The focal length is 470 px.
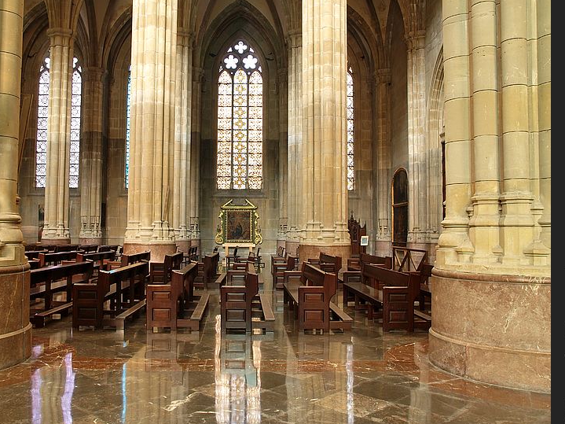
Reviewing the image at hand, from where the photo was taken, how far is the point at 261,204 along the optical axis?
30497mm

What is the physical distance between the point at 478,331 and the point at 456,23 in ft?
12.0

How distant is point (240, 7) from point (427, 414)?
99.6ft

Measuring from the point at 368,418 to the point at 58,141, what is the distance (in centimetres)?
2184

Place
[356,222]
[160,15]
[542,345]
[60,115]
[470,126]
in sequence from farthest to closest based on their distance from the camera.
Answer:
[356,222] > [60,115] > [160,15] > [470,126] > [542,345]

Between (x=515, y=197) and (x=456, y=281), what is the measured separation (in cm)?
111

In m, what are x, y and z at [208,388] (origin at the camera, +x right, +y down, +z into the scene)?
(-0.71, 1.70, 4.54)

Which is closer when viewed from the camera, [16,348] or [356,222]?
[16,348]

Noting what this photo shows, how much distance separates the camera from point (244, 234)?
28379 mm

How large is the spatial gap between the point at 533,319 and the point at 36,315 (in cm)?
691

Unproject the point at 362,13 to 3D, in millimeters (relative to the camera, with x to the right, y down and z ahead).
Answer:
(4848, -12015, 28698)

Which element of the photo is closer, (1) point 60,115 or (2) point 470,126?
(2) point 470,126

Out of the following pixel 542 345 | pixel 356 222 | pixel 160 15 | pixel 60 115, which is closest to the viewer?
pixel 542 345

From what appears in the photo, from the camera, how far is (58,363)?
5330 mm

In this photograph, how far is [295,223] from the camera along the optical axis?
22395 mm

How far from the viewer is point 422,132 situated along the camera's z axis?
22959mm

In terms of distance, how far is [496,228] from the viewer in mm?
5303

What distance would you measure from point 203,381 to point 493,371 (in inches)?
115

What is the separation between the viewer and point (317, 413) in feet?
13.1

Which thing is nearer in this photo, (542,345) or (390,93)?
(542,345)

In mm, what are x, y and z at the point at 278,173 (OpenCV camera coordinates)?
(-267, -2496, 30555)

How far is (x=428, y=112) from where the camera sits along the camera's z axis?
22.7m

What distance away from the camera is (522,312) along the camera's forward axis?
485cm
